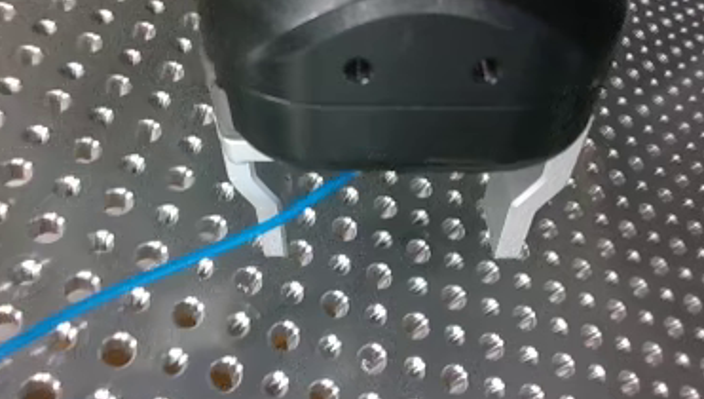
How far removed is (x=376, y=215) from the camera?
0.672 ft

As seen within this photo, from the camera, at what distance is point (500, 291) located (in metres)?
0.21

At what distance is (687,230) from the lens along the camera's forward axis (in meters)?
0.27

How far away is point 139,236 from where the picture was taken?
0.17m

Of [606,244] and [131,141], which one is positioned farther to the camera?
[606,244]

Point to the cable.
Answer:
(129, 282)

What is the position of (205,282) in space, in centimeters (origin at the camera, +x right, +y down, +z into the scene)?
(-4.3, 2.4, 16.8)

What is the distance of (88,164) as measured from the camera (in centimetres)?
17.4

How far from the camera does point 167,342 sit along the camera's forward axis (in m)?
0.15

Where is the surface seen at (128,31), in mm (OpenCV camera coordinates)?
(-80, -60, 207)

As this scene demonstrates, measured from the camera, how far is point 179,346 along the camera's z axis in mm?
156

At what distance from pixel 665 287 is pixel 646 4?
220 millimetres

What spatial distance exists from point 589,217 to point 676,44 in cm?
18.7

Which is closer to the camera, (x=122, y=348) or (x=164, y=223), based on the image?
(x=122, y=348)

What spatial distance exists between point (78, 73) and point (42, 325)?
86mm

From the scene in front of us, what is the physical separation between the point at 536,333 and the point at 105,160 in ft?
0.51

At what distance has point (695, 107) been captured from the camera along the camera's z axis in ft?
1.08

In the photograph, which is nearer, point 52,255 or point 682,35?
point 52,255
